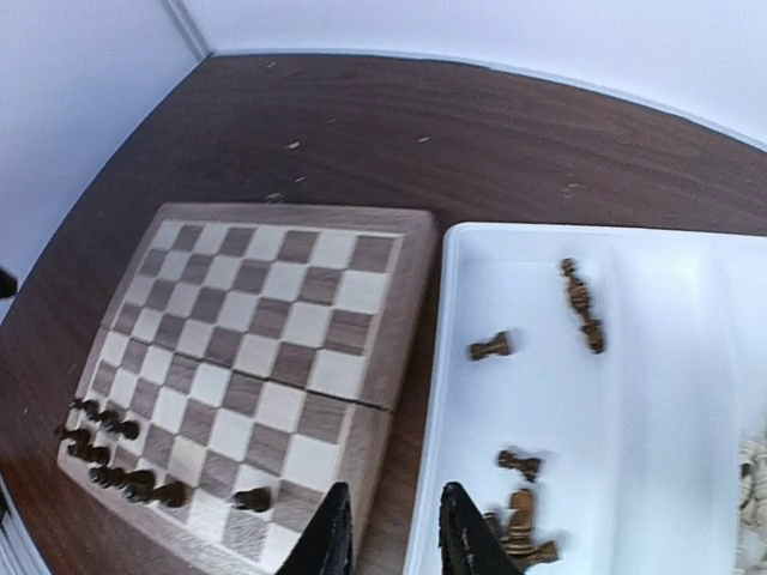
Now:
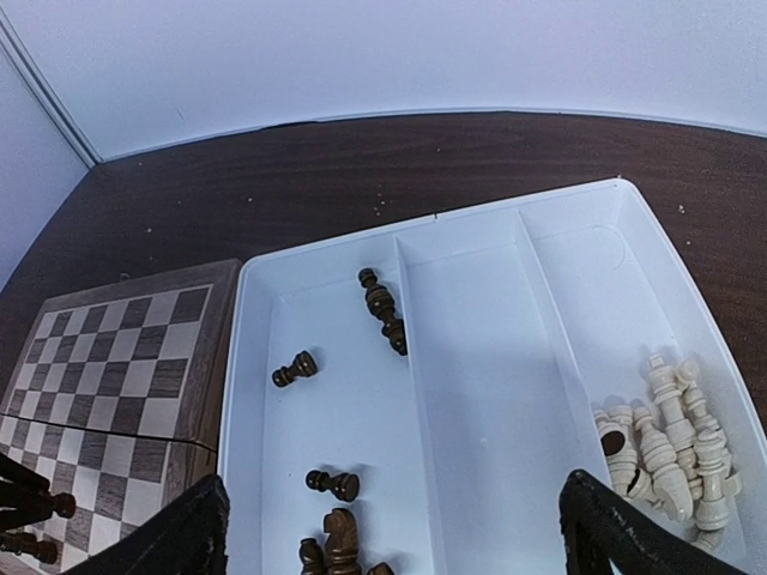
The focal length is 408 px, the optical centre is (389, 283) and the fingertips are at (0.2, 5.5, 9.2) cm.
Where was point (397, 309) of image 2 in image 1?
[596, 308]
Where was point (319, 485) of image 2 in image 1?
[506, 464]
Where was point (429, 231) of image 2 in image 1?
[637, 242]
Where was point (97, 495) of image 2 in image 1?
[248, 445]
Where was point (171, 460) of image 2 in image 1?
[354, 424]
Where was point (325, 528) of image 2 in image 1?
[509, 505]
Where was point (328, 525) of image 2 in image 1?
[515, 503]
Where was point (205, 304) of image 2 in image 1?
[393, 257]
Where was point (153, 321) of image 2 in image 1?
[324, 261]
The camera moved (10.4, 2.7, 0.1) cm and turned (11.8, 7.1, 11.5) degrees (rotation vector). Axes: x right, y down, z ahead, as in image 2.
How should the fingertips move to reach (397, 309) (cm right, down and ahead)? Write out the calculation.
In image 1: (596, 308)
Lens distortion: too large to triangulate
Estimated depth ≈ 26.0 cm
Right of the camera = (x - centre x) × depth / focal length = (397 - 389) × 26.0 / 408 = 0.5 cm
Down from the camera = (y - centre y) × depth / focal length = (309 - 283) × 26.0 / 408 = 1.7 cm
Offset = (right, down, depth) - fingertips = (0.5, 1.7, 26.0) - (0.2, 5.5, 9.2) = (0.3, -3.8, 16.8) cm
Between the fingers? no
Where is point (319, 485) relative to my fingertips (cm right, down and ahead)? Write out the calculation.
In image 1: (506, 464)
Lens distortion: too large to triangulate
Estimated depth ≈ 19.6 cm
Right of the camera ≈ -3.7 cm
Down from the camera ≈ 10.7 cm
Offset = (right, down, depth) - fingertips = (-3.7, 10.7, 19.6) - (0.2, 5.5, 9.2) = (-3.9, 5.2, 10.4) cm
Between the fingers? no
